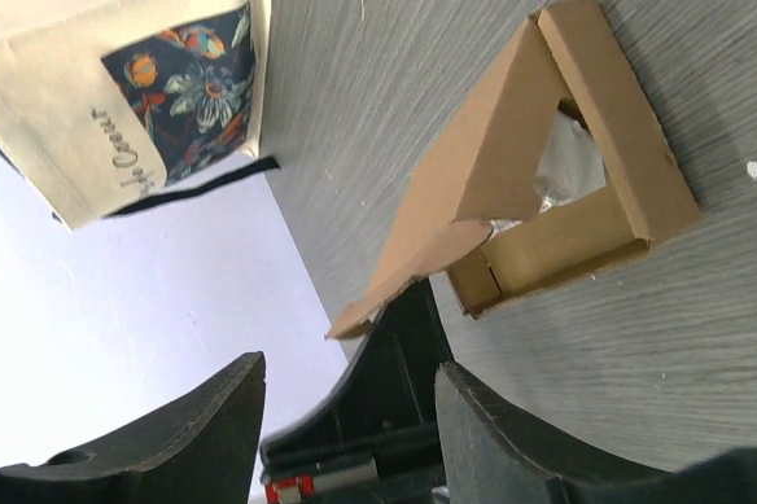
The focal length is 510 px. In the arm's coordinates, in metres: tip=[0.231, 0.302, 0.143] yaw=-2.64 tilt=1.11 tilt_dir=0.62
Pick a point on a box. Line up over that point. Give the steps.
Box: pixel (561, 64)
Where the gripper would land: (647, 240)
Error right in the picture ~ -0.053 m
Error up in the picture ~ 0.041 m
Picture right, in the arm's axes = (cos(yaw), sin(yaw)) = (cos(-2.64), sin(-2.64)) = (-0.877, -0.481)
Picture up, in the arm's axes = (-sin(yaw), cos(yaw)) = (0.481, -0.877)
Move = error right * picture right + error up * picture up = -0.053 * (-0.877, -0.481) + 0.041 * (0.481, -0.877) = (0.066, -0.010) m
Target = tip + move = (0.231, 0.302) + (0.066, -0.010) = (0.297, 0.292) m
Distance to move = sqrt(0.066**2 + (-0.010)**2) = 0.067 m
Lined up to begin with (within 0.02 m)? 0.067 >= 0.02, so no
